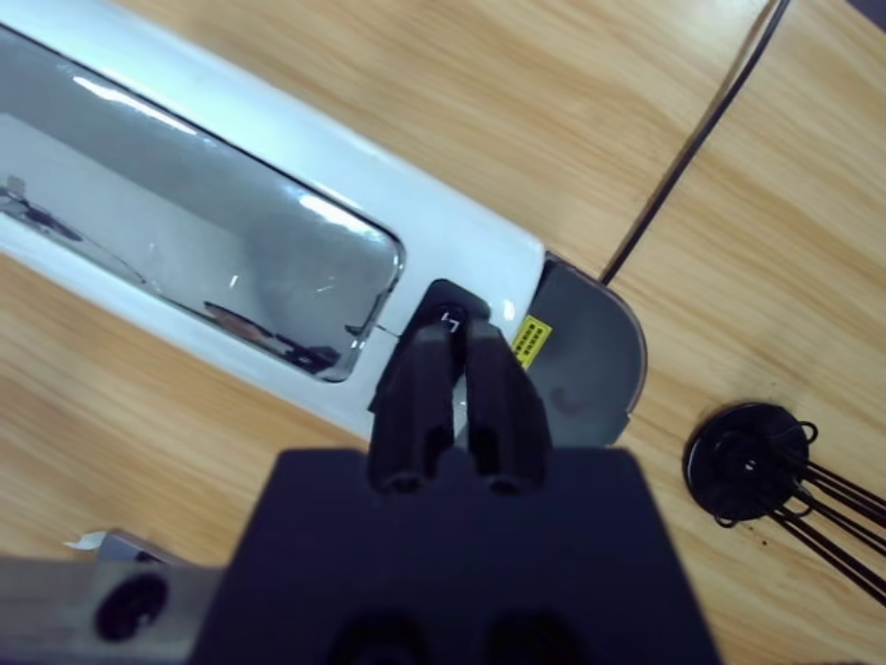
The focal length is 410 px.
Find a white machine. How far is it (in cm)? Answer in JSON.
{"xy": [183, 194], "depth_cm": 11.8}
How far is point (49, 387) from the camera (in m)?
0.350
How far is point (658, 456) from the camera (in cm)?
37.0
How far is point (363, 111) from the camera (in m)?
0.318
